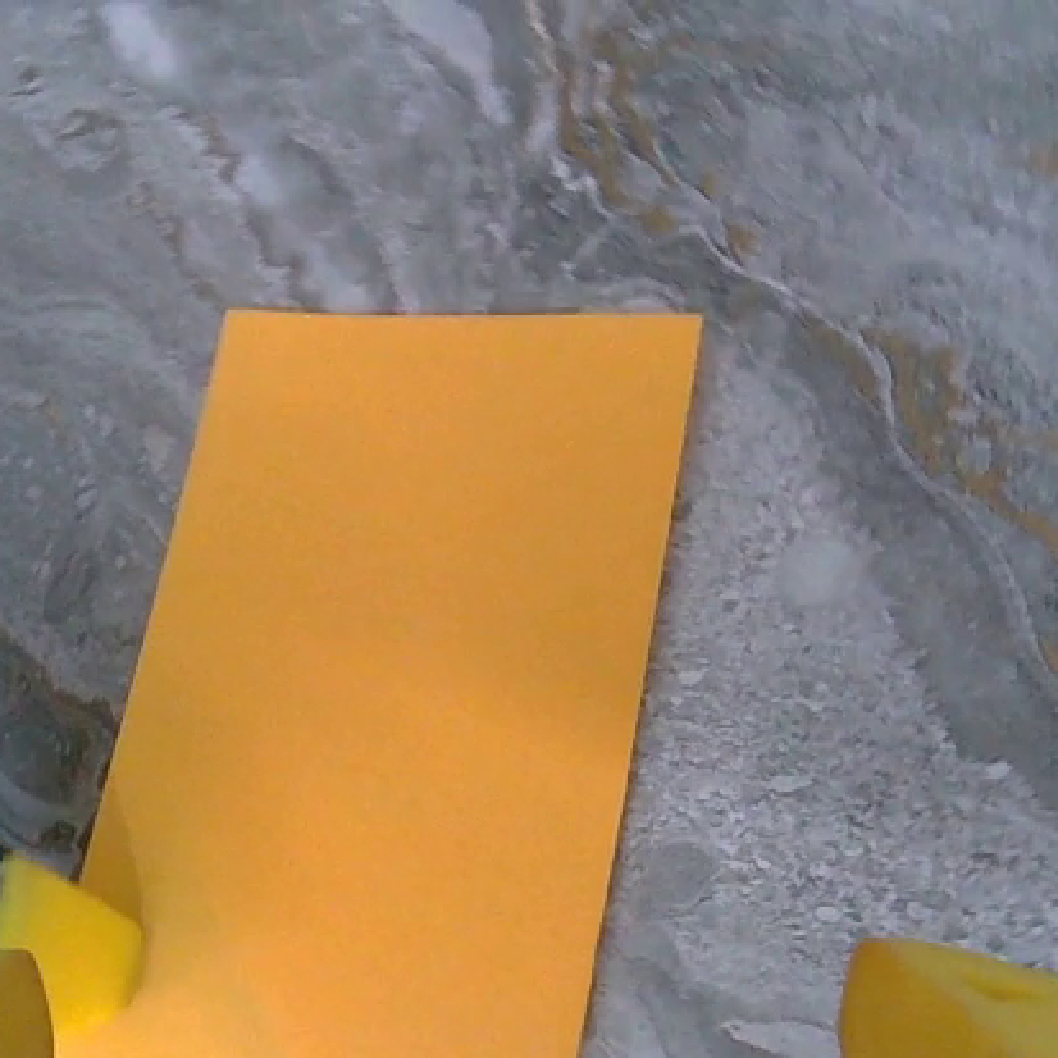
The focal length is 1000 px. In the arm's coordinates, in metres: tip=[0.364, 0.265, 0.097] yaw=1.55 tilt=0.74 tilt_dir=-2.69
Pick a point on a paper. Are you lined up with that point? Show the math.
Paper: at (408, 695)
Going straight down, the gripper lands at: (633, 916)
Gap right in the picture ≈ -0.040 m
Gap up in the picture ≈ 0.039 m
Picture right, in the arm's axes = (cos(yaw), sin(yaw)) = (cos(1.55), sin(1.55)) = (0.021, 1.000)
Picture up, in the arm's axes = (-sin(yaw), cos(yaw)) = (-1.000, 0.021)
Move = gap right × picture right + gap up × picture up = -0.040 × (0.021, 1.000) + 0.039 × (-1.000, 0.021) = (-0.040, -0.039) m
New position = tip + move = (0.364, 0.265) + (-0.040, -0.039) = (0.324, 0.226) m
Length of the move = √((-0.040)² + (-0.039)²) = 0.056 m
Lined up (within 0.02 m)? 0.056 ≥ 0.02, so no
